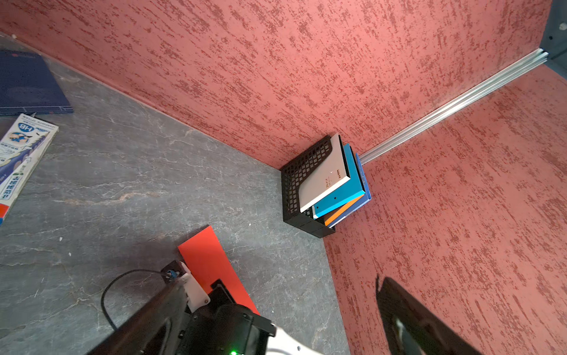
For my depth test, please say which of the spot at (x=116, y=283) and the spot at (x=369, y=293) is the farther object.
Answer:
Farther: the spot at (x=369, y=293)
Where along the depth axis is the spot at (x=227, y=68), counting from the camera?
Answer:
It's 0.545 m away.
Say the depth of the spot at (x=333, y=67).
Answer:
About 0.582 m.
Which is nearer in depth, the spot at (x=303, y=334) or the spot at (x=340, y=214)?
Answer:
The spot at (x=303, y=334) is closest.
